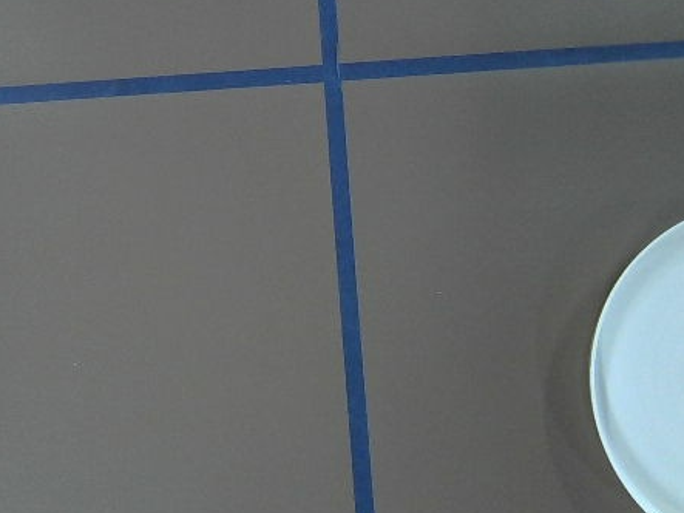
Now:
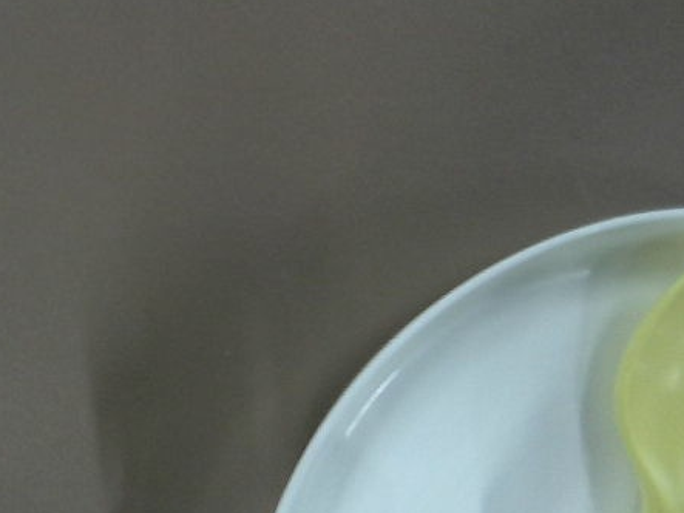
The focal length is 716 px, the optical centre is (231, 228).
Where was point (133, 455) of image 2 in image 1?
[533, 299]
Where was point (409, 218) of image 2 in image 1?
[650, 208]
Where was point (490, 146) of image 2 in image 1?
out of view
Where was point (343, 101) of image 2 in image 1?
[621, 160]
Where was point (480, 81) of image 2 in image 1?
[679, 153]
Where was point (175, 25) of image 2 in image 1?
[553, 130]
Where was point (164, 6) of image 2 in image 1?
[549, 123]
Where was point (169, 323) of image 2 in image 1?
[549, 246]
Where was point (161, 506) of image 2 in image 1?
[544, 322]
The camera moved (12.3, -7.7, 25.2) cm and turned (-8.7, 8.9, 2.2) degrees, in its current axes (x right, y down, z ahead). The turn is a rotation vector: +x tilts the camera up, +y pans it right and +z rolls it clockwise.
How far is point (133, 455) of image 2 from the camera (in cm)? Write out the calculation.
In image 1: (533, 299)
Lens distortion: small
Corrected for the turn = (533, 299) rotated by (8.7, -8.9, -2.2) degrees = (409, 180)
Disparity in x = 409 - 133 = 276 px
Pixels from centre = 409 - 231 = 178 px
Depth = (focal length * move right - pixels from centre * move ahead) / disparity = (716 * 12.3 - 178 * 25.2) / 276 = (8806.8 - 4485.6) / 276 = 4321.2 / 276 = 15.7 cm
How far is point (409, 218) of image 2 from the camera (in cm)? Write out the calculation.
In image 1: (650, 208)
Lens distortion: small
Corrected for the turn = (650, 208) rotated by (8.7, -8.9, -2.2) degrees = (515, 90)
Disparity in y = 90 - 218 = -128 px
Pixels from centre = 90 - 228 = -138 px
Depth = (focal length * move down - pixels from centre * move ahead) / disparity = (716 * (-7.7) - (-138) * 25.2) / (-128) = (-5513.2 - (-3477.6)) / (-128) = -2035.6 / (-128) = 15.9 cm
